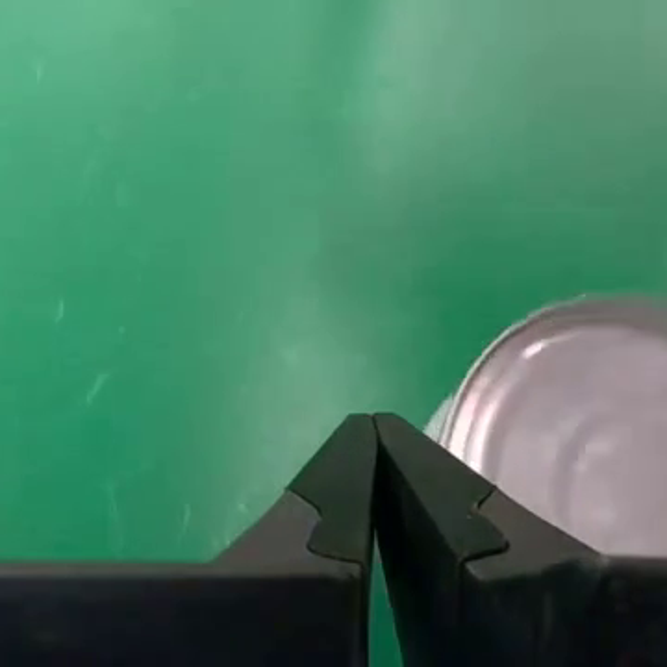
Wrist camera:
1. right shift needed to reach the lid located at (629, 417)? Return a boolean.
True
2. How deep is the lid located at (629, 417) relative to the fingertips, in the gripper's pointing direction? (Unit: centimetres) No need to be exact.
2
